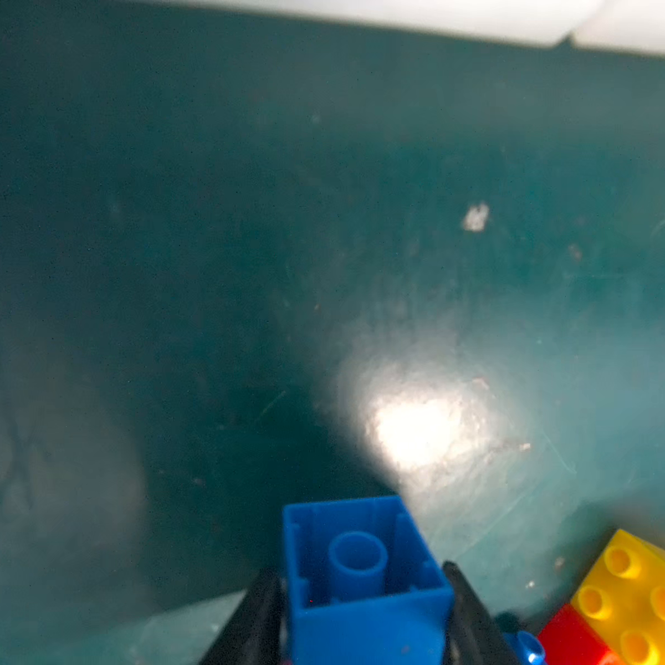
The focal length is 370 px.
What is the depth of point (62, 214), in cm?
6.9
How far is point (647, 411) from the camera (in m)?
0.122
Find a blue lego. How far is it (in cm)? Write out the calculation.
Pixel: (349, 624)
Opposite edges: (288, 586), (446, 579)
Apparent size = sqrt((446 - 288)^2 + (586 - 579)^2) = 158 px
Actual size ≈ 3.2 cm
Distance = focal length * actual size / apparent size = 370 * 3.2 / 158 = 7.5 cm
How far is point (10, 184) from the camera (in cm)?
6.6
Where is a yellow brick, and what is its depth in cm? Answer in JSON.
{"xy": [651, 605], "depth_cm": 11.5}
